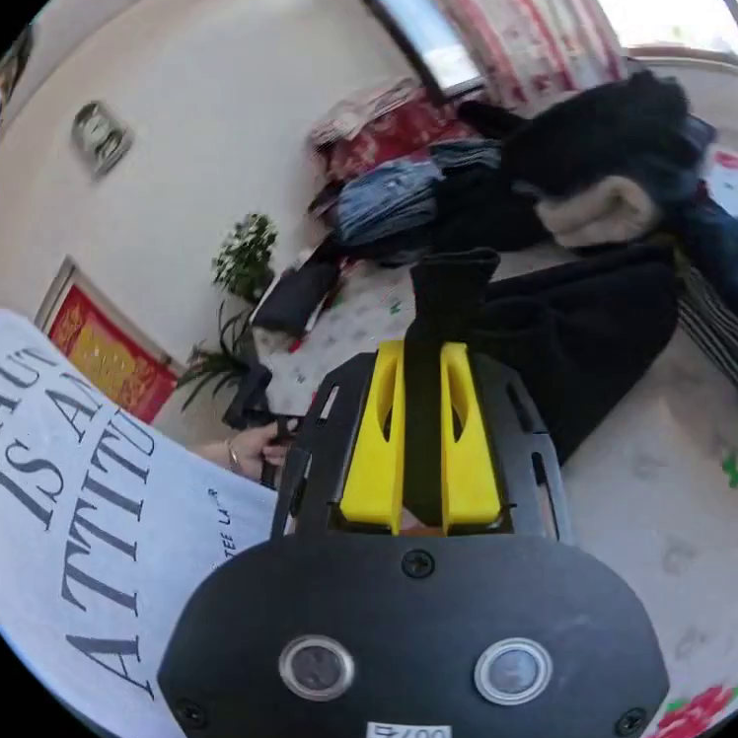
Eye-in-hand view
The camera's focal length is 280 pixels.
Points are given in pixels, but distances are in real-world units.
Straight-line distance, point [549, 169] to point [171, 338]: 208 cm.
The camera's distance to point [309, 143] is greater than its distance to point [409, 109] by 26 cm.
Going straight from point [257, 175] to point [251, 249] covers 64 cm.
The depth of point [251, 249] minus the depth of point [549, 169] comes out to 92 cm.
